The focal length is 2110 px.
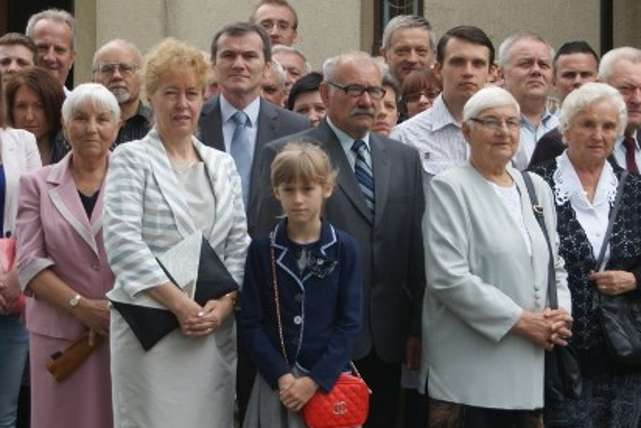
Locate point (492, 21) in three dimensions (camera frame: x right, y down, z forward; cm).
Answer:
(122, -137, 1507)

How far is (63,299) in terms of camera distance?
8277 millimetres

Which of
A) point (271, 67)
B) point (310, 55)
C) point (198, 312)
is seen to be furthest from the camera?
point (310, 55)

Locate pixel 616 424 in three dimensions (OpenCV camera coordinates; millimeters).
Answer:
(1195, 847, 8645)

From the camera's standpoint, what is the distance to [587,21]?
1500 centimetres

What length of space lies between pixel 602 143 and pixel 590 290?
59 cm

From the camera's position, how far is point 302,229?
797 centimetres

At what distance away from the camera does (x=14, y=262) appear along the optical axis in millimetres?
8581

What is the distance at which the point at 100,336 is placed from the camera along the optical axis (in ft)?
27.2

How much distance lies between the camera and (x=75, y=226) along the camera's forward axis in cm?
832

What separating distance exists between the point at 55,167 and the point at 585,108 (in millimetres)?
2146

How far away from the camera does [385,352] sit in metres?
8.46

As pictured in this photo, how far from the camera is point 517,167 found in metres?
9.19

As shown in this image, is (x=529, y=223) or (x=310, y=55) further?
(x=310, y=55)

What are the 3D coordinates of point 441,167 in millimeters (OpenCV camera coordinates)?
(516, -200, 9106)

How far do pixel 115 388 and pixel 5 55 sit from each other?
238cm

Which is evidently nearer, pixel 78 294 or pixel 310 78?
pixel 78 294

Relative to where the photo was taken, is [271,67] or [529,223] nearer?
[529,223]

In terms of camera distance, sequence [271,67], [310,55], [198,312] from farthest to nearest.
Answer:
[310,55] > [271,67] > [198,312]

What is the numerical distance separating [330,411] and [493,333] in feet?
2.30

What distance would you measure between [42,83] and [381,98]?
154 centimetres

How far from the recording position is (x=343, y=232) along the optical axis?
816 centimetres

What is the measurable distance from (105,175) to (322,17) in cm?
682
